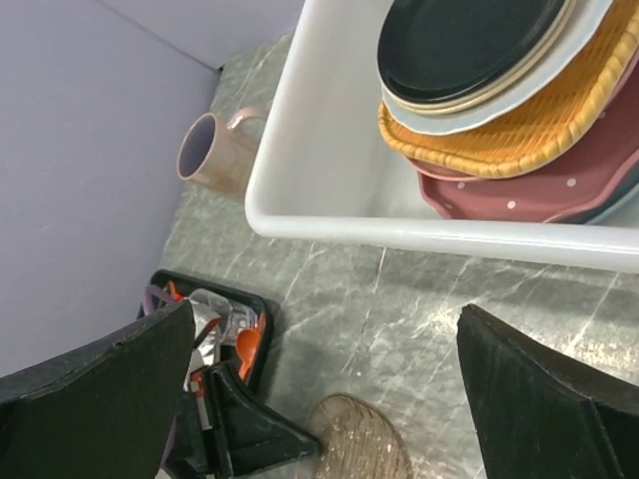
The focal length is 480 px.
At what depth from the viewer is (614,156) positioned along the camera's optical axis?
30.4 centimetres

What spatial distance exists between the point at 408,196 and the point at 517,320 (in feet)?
0.54

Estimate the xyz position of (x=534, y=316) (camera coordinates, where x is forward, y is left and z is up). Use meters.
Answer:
(0.336, -0.156, -0.056)

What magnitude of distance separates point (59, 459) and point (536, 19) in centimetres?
32.4

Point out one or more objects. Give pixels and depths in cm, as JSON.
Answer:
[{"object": "dark plate", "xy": [475, 23], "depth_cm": 33.1}]

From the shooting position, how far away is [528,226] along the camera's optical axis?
0.23m

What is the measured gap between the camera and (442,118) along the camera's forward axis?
32.7cm

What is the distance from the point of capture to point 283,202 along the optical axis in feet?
1.43

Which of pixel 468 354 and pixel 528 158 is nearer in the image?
pixel 468 354

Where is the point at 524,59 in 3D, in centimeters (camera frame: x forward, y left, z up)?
(28.6, -12.5, 11.0)

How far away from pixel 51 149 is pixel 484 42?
688 mm

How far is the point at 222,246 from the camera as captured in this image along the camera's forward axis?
69.5 cm

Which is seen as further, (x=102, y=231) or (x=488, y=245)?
(x=102, y=231)

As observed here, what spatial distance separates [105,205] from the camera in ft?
2.65

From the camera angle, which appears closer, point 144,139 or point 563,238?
point 563,238

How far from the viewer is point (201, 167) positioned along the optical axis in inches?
21.65

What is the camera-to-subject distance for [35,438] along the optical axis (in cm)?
7.5

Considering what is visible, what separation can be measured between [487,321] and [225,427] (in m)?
0.35
